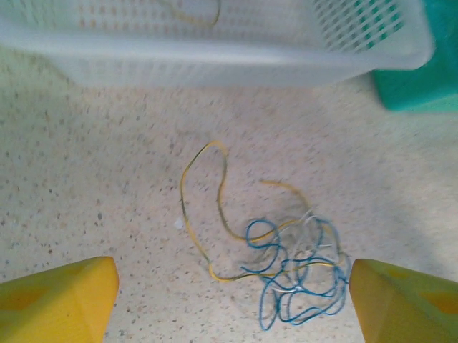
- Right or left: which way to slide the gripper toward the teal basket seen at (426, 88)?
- Right
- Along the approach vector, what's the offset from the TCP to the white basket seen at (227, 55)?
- 0.118 meters
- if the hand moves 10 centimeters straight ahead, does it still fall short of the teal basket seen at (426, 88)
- Yes
